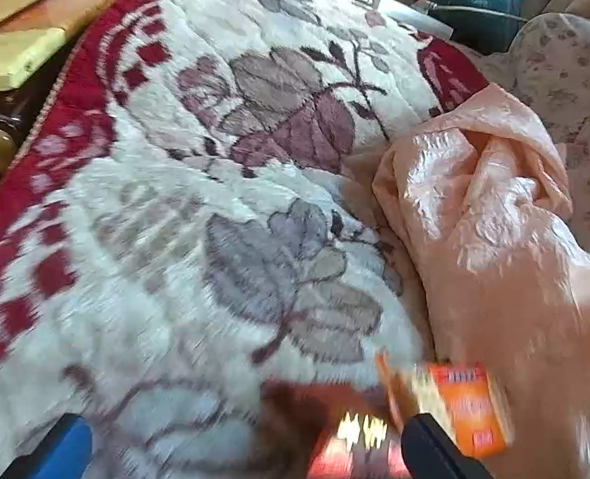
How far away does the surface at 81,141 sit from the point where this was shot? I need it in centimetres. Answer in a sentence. The surface at 81,141 appears at a camera distance of 27.9 cm.
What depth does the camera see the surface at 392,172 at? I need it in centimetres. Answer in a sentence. The z-distance from the camera to the surface at 392,172 is 34.9 cm.
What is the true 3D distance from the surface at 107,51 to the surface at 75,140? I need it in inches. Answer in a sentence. The real-world distance between the surface at 107,51 and the surface at 75,140 is approximately 4.1 in.
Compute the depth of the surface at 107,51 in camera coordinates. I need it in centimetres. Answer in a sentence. From where the picture was taken, the surface at 107,51 is about 30.1 cm away.
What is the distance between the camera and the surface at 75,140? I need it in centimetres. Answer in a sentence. The surface at 75,140 sits 27.7 cm from the camera.
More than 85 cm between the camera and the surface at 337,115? Nope
